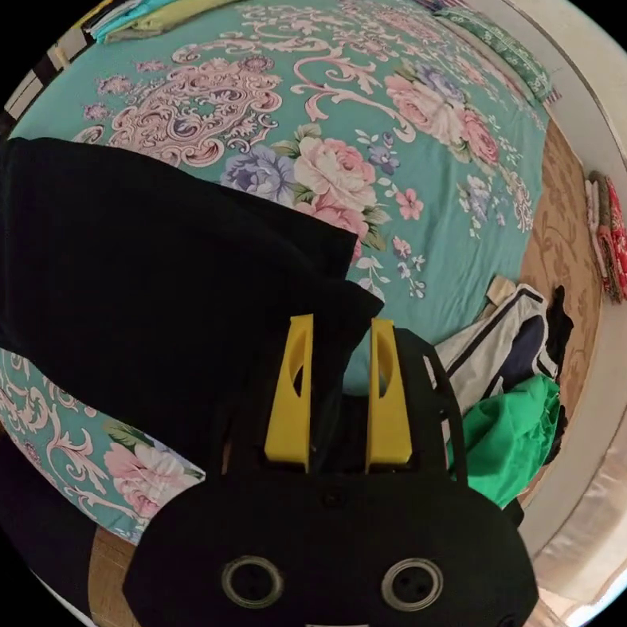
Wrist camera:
[request] Point to a green garment.
[reply] (508, 431)
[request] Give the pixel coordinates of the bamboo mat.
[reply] no bamboo mat visible
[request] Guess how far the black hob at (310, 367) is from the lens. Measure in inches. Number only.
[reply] not found
[request] How much farther from the camera is the point at (377, 152) than the point at (506, 435)? Measure in inches. Number only.
[reply] 2.6
[request] How far does the pants at (138, 268) lie from the point of view of this shot? Measure in inches. Number only.
[reply] 6.9
[request] How far is the point at (152, 334) located from the point at (292, 434)? Measure in inches. Number only.
[reply] 7.3
